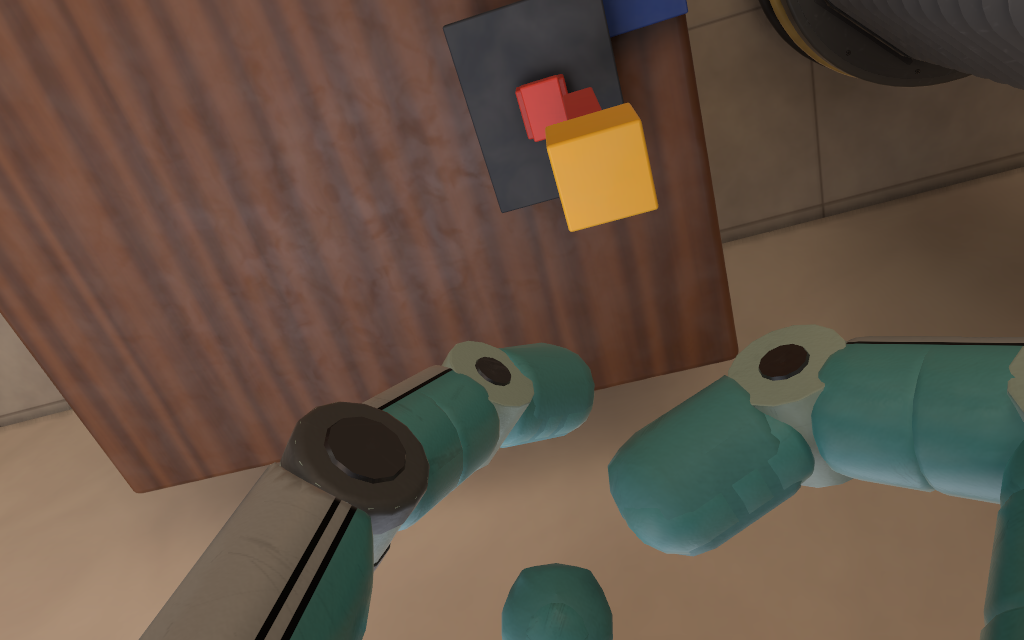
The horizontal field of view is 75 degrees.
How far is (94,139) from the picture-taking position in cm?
70.8

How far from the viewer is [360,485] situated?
7.8cm

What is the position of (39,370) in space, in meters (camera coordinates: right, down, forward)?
(-1.264, 0.135, 1.790)

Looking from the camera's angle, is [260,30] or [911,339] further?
[260,30]

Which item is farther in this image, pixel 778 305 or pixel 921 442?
pixel 778 305

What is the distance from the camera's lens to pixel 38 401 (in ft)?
6.037

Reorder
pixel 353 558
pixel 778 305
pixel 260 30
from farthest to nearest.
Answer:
pixel 778 305, pixel 260 30, pixel 353 558

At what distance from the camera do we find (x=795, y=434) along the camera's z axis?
0.281 feet

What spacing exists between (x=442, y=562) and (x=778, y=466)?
0.945m

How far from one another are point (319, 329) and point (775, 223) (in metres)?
1.137

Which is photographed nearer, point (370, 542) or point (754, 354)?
point (370, 542)

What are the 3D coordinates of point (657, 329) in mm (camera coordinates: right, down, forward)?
(175, 11, 803)

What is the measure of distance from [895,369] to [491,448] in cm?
5.7

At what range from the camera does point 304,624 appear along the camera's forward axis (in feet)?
0.202

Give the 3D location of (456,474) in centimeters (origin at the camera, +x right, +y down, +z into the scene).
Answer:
(-0.8, 2.2, 9.6)

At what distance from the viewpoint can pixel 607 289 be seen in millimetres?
779

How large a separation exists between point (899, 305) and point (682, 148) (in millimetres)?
700

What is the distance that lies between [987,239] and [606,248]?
942 mm

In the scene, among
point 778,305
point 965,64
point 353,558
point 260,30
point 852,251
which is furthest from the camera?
point 852,251

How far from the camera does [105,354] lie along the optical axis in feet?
2.753

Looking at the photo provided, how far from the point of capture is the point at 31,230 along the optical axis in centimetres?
76.0

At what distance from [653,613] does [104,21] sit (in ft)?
2.837

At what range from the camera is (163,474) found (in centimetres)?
93.3
